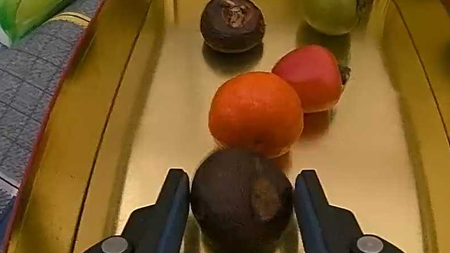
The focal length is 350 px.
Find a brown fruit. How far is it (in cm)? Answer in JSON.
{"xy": [240, 195], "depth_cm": 10.8}
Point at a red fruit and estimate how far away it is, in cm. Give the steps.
Pixel: (309, 67)
Edges: (293, 50), (335, 103)
Apparent size = sqrt((335 - 293)**2 + (103 - 50)**2) = 68 px
Physical size ~ 3.1 cm
Distance = focal length * physical size / apparent size = 350 * 3.1 / 68 = 16.0 cm
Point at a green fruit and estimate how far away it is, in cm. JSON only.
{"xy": [334, 4], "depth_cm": 18.7}
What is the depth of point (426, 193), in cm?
14.2
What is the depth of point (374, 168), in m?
0.15
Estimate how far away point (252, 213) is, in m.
0.11
